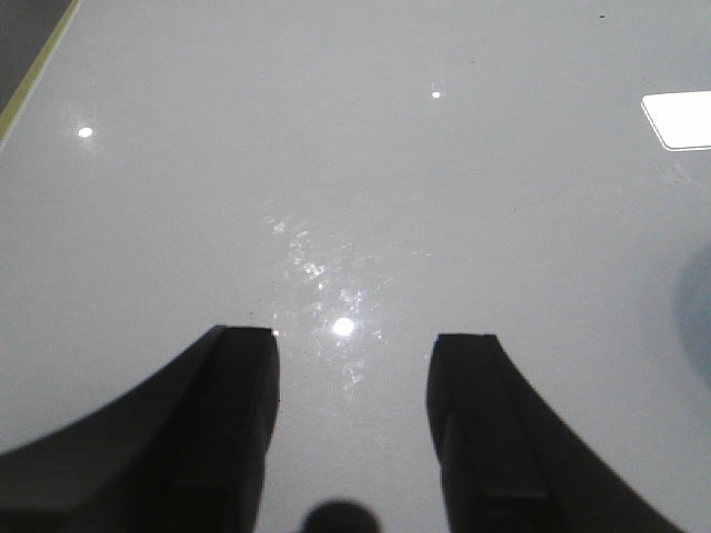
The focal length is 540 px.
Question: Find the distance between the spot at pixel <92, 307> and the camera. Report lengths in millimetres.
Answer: 408 mm

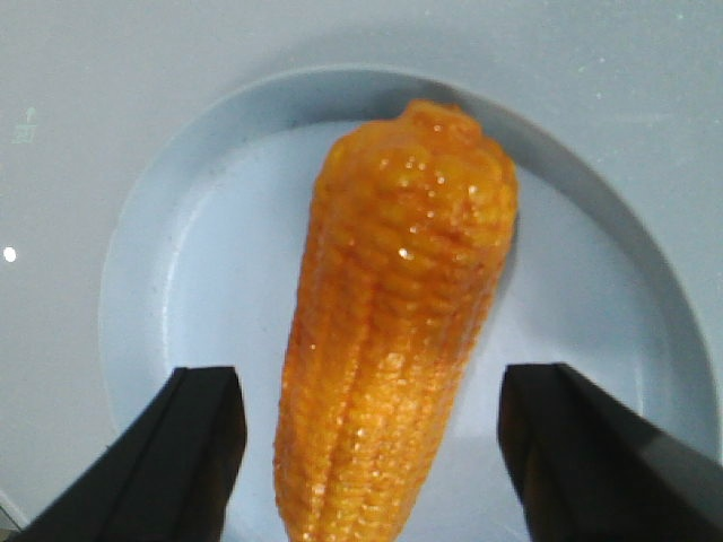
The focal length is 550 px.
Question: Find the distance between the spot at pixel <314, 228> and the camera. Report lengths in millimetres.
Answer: 126 mm

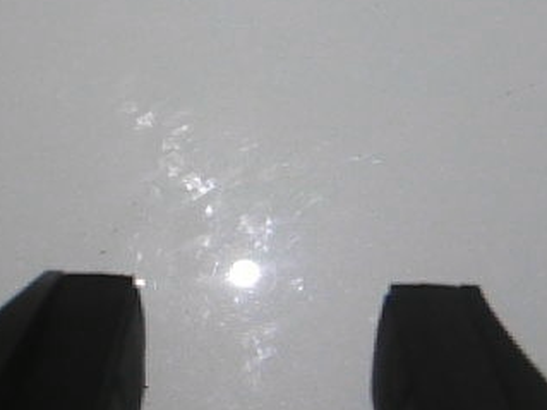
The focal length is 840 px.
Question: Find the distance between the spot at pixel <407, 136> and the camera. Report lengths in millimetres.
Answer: 424 mm

